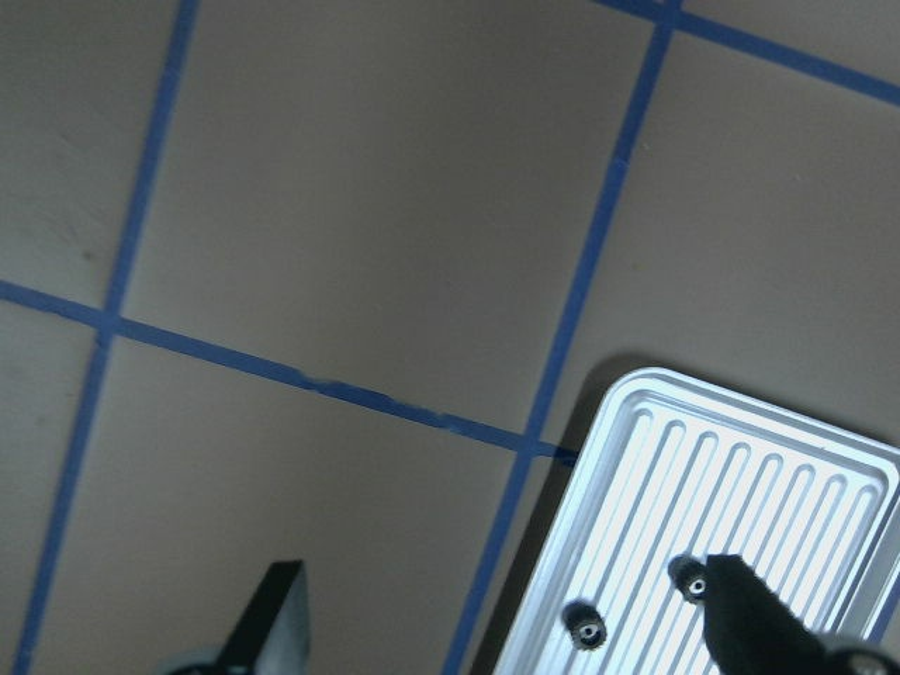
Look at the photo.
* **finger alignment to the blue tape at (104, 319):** Left: 203 mm, then up: 48 mm.
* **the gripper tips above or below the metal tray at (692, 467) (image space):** Below.
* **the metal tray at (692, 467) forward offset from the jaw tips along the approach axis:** 212 mm.
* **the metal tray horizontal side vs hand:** Right.
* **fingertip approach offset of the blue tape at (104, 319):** 198 mm.
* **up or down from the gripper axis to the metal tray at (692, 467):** Down.
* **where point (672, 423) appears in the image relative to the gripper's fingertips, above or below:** Above.
